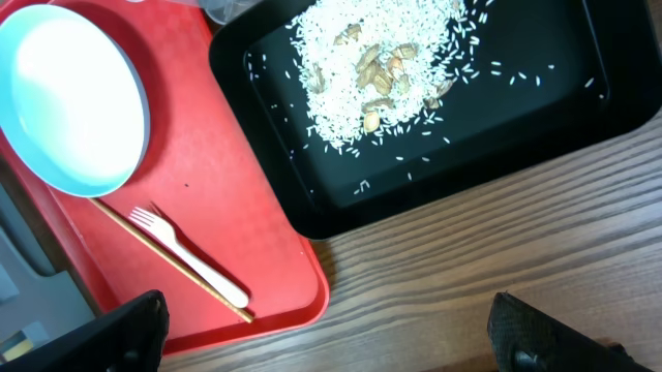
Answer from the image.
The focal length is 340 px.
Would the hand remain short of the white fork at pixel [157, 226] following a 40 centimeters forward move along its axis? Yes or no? no
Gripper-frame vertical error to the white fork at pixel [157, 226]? Move the gripper 12.1 centimeters down.
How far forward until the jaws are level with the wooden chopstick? Around 25.2 centimeters forward.
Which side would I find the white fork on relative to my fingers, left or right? Going by the photo, left.
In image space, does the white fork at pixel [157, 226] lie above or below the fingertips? The white fork at pixel [157, 226] appears above the fingertips in the photo.
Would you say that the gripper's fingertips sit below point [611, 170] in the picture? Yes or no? Yes.
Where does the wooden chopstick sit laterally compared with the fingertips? From here, 24.0 centimeters left.
